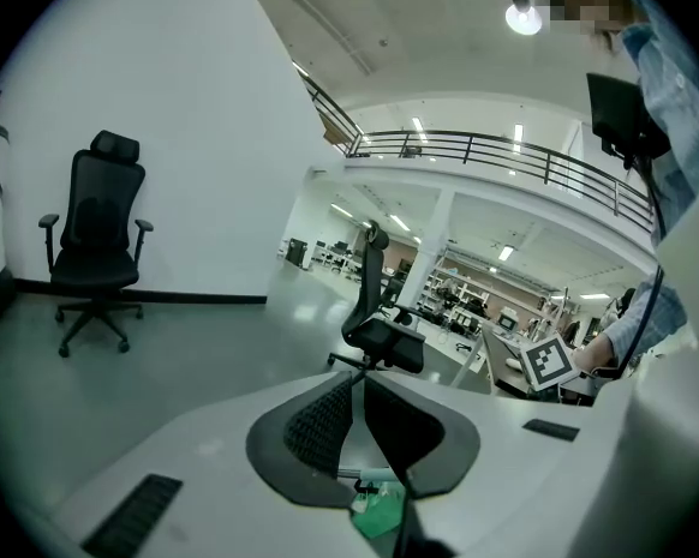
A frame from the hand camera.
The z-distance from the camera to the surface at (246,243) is 1.6 m.
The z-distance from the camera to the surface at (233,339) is 1.2 m.
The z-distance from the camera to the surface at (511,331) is 1.8 m.
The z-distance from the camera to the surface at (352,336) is 1.1 m.
